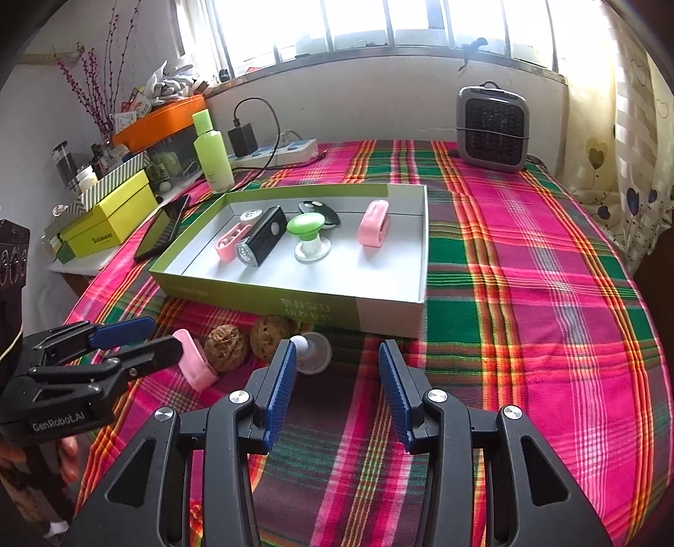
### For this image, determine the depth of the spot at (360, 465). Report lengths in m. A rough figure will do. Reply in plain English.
The spot at (360, 465) is at a depth of 0.11 meters.

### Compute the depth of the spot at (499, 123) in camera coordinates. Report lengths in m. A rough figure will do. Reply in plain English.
The spot at (499, 123) appears at a camera distance of 0.27 meters.

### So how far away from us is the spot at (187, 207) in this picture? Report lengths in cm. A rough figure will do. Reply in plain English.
The range from the camera to the spot at (187, 207) is 39 centimeters.

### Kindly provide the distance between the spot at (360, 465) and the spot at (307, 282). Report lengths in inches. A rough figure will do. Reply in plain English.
The distance separating the spot at (360, 465) and the spot at (307, 282) is roughly 6 inches.

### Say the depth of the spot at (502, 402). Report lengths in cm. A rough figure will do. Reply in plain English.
From where the picture was taken, the spot at (502, 402) is about 11 centimeters away.

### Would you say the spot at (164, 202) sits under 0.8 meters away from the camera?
Yes.

